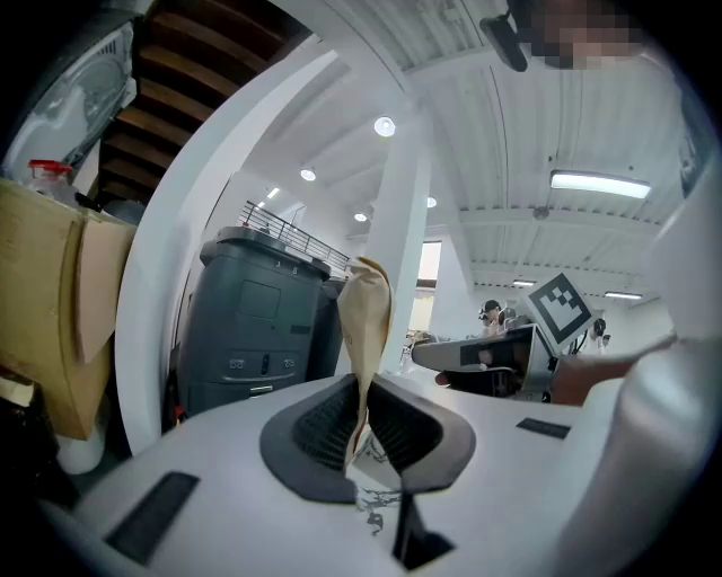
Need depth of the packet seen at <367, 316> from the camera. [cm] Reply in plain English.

The range from the camera to the packet seen at <367, 316> is 9.3 cm.

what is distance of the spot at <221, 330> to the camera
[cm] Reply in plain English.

The distance from the camera to the spot at <221, 330> is 47.6 cm.

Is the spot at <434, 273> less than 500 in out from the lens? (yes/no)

Yes.

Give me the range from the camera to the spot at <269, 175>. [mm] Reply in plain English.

Along the camera's viewing axis, the spot at <269, 175> is 4264 mm out.

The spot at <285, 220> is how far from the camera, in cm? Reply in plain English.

From the viewpoint of this photo, the spot at <285, 220> is 552.4 cm away.

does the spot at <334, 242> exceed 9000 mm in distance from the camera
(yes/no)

No.

